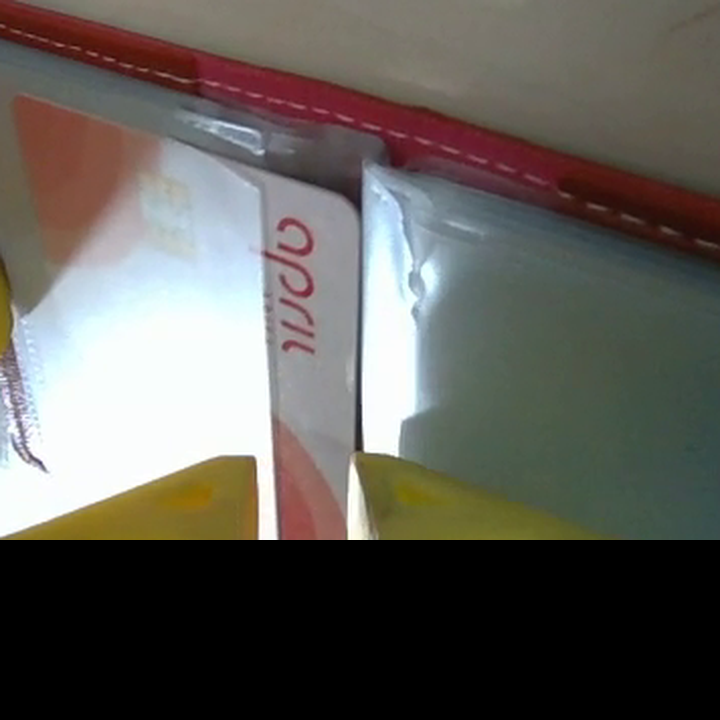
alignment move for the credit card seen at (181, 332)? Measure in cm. 1.8 cm to the left, 0.5 cm up
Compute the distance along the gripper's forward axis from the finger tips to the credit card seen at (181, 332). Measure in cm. 2.5 cm
